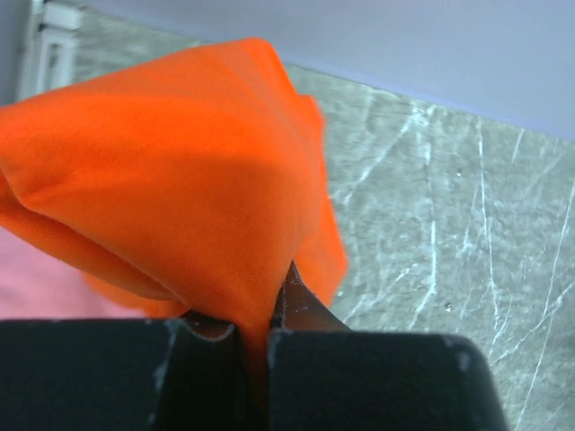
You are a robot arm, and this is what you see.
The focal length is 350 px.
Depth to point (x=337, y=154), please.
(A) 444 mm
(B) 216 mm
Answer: A
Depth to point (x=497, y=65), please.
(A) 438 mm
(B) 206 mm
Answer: A
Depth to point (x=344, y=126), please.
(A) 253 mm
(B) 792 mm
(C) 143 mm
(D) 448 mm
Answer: D
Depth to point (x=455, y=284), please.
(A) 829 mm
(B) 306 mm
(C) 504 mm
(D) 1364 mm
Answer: C
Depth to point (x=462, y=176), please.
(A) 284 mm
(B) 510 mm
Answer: B
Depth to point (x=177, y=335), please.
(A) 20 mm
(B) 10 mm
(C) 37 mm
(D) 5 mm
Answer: C
